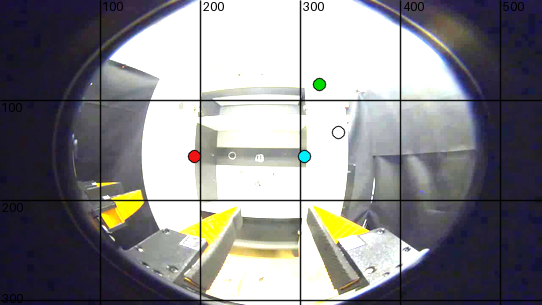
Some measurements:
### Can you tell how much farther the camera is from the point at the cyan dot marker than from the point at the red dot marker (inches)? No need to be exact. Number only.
5

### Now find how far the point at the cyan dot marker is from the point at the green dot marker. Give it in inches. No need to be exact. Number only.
16

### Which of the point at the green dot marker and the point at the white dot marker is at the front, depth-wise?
point at the white dot marker

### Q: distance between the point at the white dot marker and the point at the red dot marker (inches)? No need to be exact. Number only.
22

